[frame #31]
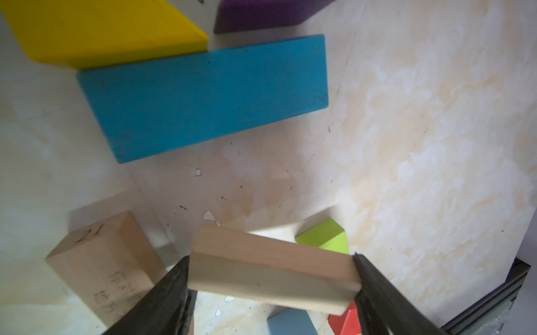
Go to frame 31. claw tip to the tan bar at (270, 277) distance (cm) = 2.2
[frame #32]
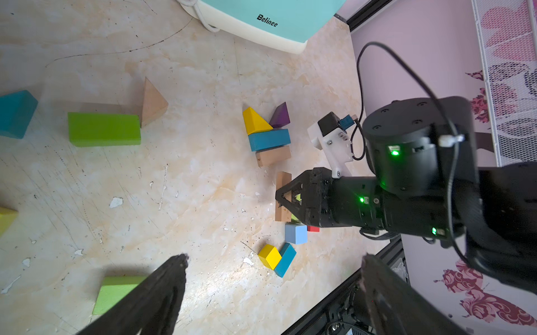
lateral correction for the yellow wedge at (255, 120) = left
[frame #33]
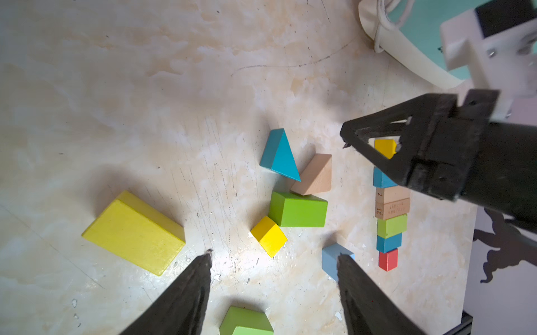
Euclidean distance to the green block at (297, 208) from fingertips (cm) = 10.7
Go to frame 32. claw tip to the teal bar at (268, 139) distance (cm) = 27.7
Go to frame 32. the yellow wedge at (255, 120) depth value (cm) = 32.8
